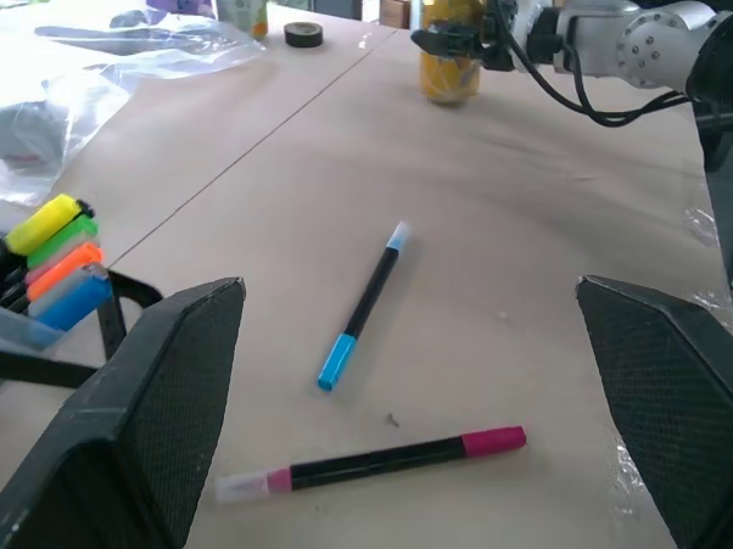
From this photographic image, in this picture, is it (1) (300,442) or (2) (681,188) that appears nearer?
(1) (300,442)

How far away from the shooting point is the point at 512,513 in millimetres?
202

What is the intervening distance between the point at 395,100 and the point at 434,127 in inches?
2.60

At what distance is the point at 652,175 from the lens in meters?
0.413

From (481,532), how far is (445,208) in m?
0.227

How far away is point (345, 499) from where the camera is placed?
203 millimetres

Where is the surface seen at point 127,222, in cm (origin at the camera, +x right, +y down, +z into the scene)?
(-16.4, -3.6, 33.0)

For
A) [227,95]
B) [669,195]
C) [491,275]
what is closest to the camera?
[491,275]

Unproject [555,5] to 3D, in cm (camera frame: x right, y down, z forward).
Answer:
(15.3, -21.7, 38.4)

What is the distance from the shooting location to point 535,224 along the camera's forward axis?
35.4 centimetres

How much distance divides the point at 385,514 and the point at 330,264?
0.155 metres

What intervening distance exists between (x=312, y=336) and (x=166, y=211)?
0.509 feet

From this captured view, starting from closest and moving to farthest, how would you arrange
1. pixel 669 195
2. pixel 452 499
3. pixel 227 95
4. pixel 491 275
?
pixel 452 499 → pixel 491 275 → pixel 669 195 → pixel 227 95

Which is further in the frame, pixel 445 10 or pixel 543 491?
pixel 445 10

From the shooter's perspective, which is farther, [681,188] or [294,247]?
[681,188]

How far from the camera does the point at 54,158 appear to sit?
0.355m

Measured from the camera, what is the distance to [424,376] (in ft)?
0.825

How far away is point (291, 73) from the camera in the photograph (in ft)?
1.762

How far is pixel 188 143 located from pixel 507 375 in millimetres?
324

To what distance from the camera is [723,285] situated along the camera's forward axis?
1.044 feet

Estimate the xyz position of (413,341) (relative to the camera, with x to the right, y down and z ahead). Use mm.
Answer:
(26, 37, 268)

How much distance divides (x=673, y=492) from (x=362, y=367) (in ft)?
0.626

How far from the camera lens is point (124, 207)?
1.122ft
